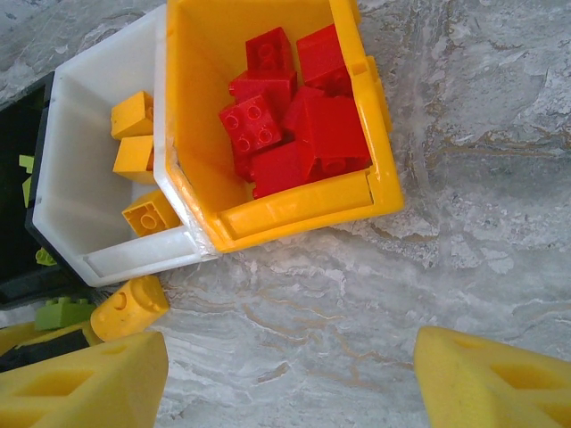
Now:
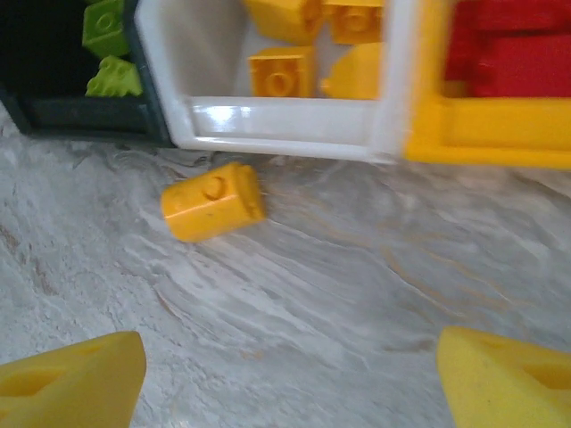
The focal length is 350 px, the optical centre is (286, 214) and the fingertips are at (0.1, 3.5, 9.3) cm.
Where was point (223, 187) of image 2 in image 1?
[124, 299]
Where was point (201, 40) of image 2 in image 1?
[89, 212]
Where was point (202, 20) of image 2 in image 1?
[86, 199]
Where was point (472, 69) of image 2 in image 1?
[251, 177]
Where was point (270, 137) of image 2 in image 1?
[144, 264]
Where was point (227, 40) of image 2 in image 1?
[113, 201]
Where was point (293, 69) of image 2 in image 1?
[152, 209]
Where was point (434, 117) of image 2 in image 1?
[218, 225]
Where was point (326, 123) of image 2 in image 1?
[169, 246]
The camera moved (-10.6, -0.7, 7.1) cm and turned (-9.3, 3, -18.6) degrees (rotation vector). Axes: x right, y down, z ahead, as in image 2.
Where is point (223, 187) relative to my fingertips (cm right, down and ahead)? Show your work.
In image 1: (124, 299)
Lens distortion: small
With the camera's turn undone = (124, 299) rotated by (9.3, -3, 18.6) degrees = (94, 184)
Shift in x = 94 - 223 = -129 px
Pixels from centre = 94 - 286 = -192 px
Depth = (focal length * move right - pixels from centre * move ahead) / shift = (350 * (-10.6) - (-192) * 7.1) / (-129) = (-3710 - (-1363.2)) / (-129) = -2346.8 / (-129) = 18.2 cm
Right of the camera = (x - centre x) * depth / focal length = (223 - 286) * 18.2 / 350 = -3.3 cm
Down from the camera = (y - centre y) * depth / focal length = (187 - 214) * 18.2 / 350 = -1.4 cm
Offset = (right, down, depth) - fingertips = (-3.3, -1.4, 18.2) - (0.1, 3.5, 9.3) = (-3.4, -4.9, 8.9) cm
Would closing now pinch that exact spot? no
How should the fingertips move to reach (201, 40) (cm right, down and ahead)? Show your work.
In image 1: (89, 212)
Lens distortion: small
With the camera's turn undone = (89, 212) rotated by (9.3, -3, 18.6) degrees = (79, 84)
Shift in x = 79 - 201 = -122 px
Pixels from centre = 79 - 286 = -207 px
Depth = (focal length * move right - pixels from centre * move ahead) / shift = (350 * (-10.6) - (-207) * 7.1) / (-122) = (-3710 - (-1469.7)) / (-122) = -2240.3 / (-122) = 18.4 cm
Right of the camera ~ -4.5 cm
Down from the camera ~ -9.3 cm
Offset = (right, down, depth) - fingertips = (-4.5, -9.3, 18.4) - (0.1, 3.5, 9.3) = (-4.6, -12.8, 9.1) cm
Would closing now pinch that exact spot? no
